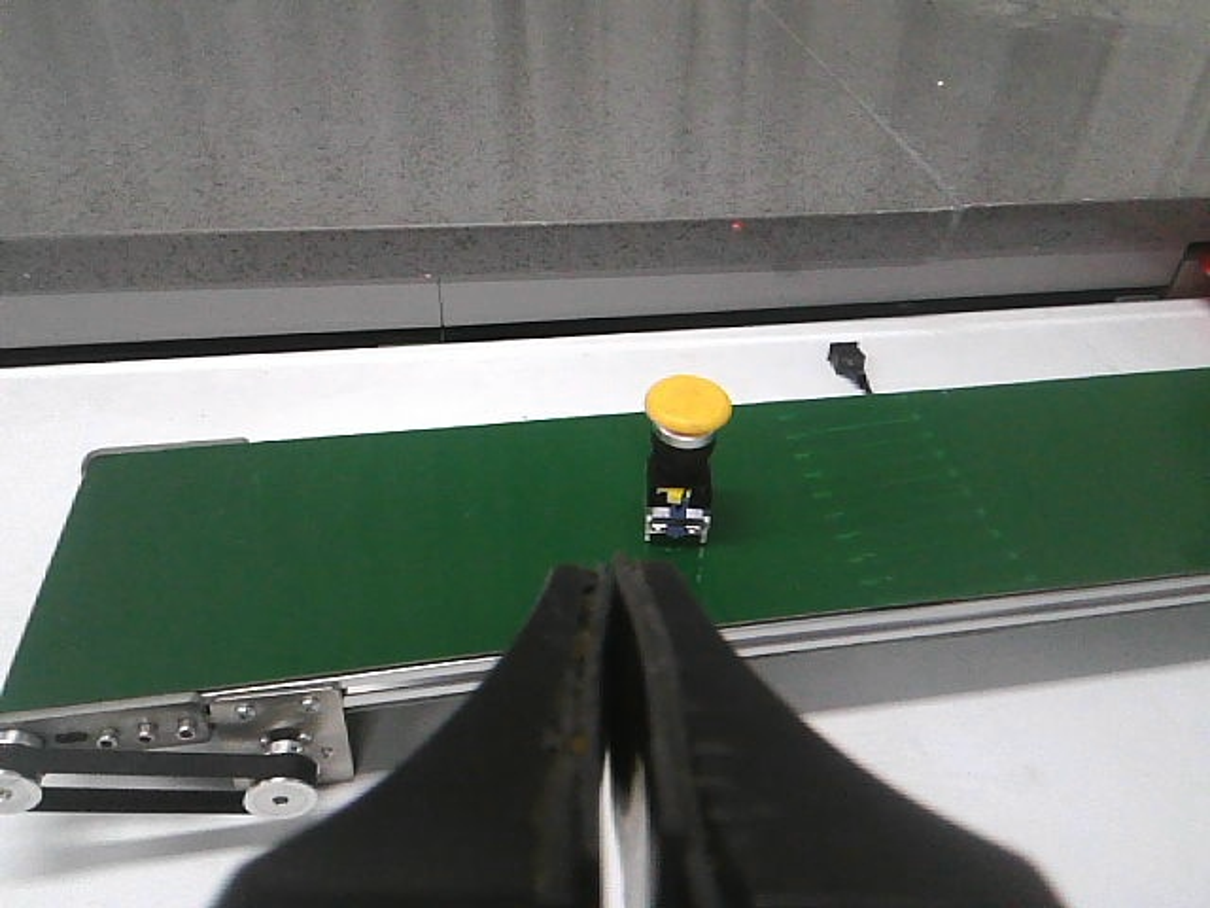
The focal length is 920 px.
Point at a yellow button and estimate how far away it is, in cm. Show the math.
Pixel: (687, 405)
Edges: (645, 405), (730, 405)
Span in the image = 730 - 645 = 85 px
Actual span ~ 3.7 cm
Distance = focal length * actual span / span in the image = 920 * 3.7 / 85 = 40.0 cm
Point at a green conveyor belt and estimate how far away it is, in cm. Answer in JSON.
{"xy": [224, 566], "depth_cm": 41.5}
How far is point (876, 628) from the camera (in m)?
0.412
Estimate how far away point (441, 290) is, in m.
0.658
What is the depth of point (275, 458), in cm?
47.1
